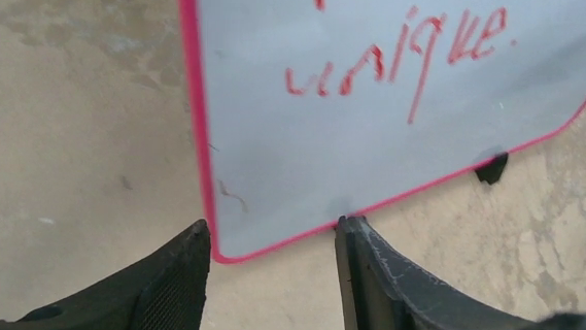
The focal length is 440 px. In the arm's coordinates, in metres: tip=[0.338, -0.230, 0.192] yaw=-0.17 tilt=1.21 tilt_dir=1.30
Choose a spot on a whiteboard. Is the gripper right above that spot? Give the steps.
Whiteboard: at (411, 29)
Spot straight below the gripper: (220, 270)
Error right in the picture: about 0.065 m
Error up in the picture: about 0.099 m
Picture right, in the arm's axes = (cos(yaw), sin(yaw)) = (cos(-0.17), sin(-0.17)) = (0.986, -0.169)
Picture up, in the arm's axes = (-sin(yaw), cos(yaw)) = (0.169, 0.986)
Move = error right * picture right + error up * picture up = 0.065 * (0.986, -0.169) + 0.099 * (0.169, 0.986) = (0.081, 0.087) m
New position = tip + move = (0.338, -0.230) + (0.081, 0.087) = (0.419, -0.143) m
Distance to move = sqrt(0.081^2 + 0.087^2) = 0.119 m
Lined up (within 0.02 m)? 0.119 >= 0.02, so no
